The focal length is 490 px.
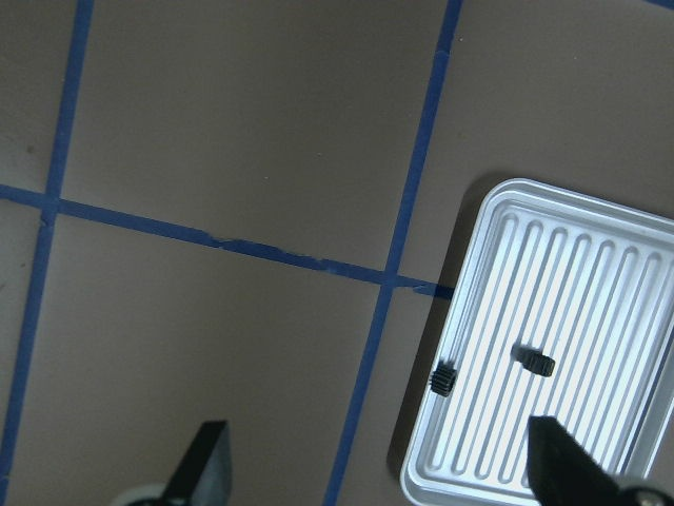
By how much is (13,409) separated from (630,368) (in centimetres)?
46.5

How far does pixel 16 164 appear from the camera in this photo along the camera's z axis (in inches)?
12.83

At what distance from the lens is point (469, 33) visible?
1.108 feet

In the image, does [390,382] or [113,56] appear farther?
[390,382]

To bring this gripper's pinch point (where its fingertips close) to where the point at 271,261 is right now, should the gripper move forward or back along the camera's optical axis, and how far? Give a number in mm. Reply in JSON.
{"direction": "forward", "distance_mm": 189}

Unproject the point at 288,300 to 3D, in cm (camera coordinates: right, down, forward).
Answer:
(-3.7, 3.5, 35.5)

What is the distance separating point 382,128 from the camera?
342 mm

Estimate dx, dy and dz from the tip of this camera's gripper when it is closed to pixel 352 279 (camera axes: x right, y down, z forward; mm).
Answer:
(-2, -38, 196)

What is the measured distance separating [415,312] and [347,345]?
5.6 centimetres

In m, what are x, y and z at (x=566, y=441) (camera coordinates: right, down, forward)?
(0.059, 0.049, 0.126)

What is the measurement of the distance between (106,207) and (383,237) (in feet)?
0.633

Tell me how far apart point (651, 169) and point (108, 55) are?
15.40 inches

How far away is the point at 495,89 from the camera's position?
34.5 cm

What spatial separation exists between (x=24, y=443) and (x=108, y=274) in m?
0.142

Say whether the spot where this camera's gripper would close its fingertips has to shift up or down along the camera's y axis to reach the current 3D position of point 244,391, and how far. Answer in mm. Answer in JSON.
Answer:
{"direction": "down", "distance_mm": 45}

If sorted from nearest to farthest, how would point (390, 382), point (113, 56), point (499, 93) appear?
point (113, 56)
point (499, 93)
point (390, 382)

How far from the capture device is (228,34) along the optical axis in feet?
1.065

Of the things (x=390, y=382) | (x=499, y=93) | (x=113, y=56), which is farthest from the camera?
(x=390, y=382)

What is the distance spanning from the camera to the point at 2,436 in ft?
1.156

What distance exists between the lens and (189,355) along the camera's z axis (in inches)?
13.96

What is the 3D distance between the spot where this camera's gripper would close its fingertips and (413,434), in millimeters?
223

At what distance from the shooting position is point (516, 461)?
38.6 centimetres

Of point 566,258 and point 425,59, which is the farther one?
point 566,258

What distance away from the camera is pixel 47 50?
1.040 ft

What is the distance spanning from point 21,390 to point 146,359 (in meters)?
0.091

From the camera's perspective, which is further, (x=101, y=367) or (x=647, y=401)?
(x=647, y=401)

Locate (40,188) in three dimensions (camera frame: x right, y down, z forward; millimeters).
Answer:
(-201, -44, 329)
